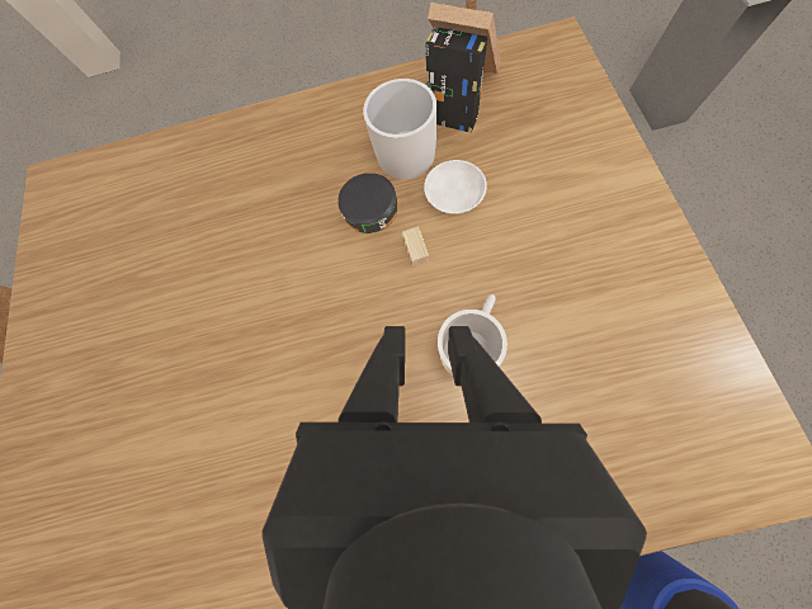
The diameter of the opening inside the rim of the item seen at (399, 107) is 9 centimetres.
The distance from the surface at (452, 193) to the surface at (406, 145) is 10 centimetres.
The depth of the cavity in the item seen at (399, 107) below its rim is 9 centimetres.
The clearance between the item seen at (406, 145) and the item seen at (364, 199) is 2 centimetres.
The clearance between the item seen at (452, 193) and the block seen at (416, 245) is 4 centimetres.
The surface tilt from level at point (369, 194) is 0 deg.
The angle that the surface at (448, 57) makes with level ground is 90 deg.
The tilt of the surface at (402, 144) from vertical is 0 deg.
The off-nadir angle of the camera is 17 deg.
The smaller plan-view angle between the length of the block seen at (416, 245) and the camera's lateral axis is 73 deg.
